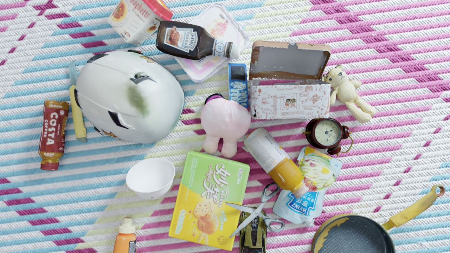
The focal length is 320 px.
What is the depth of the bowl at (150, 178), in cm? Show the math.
Opposite edges: (125, 177), (174, 177)
Real span ≈ 11.8 cm
Span in the image = 174 - 125 = 49 px
Distance = focal length × real span / span in the image = 320 × 11.8 / 49 = 77.1 cm
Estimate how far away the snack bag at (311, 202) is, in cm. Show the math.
Opposite edges: (323, 153), (291, 222)
Real span ≈ 18.9 cm
Span in the image = √((323 - 291)² + (222 - 153)²) = 76 px
Distance = focal length × real span / span in the image = 320 × 18.9 / 76 = 79.6 cm
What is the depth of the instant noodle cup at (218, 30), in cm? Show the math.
Opposite edges: (180, 65), (235, 19)
Real span ≈ 17.9 cm
Span in the image = √((235 - 180)² + (65 - 19)²) = 72 px
Distance = focal length × real span / span in the image = 320 × 17.9 / 72 = 79.6 cm
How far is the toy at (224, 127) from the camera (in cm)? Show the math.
Opposite edges: (234, 100), (208, 153)
Real span ≈ 14.2 cm
Span in the image = √((234 - 208)² + (153 - 100)²) = 59 px
Distance = focal length × real span / span in the image = 320 × 14.2 / 59 = 77.0 cm
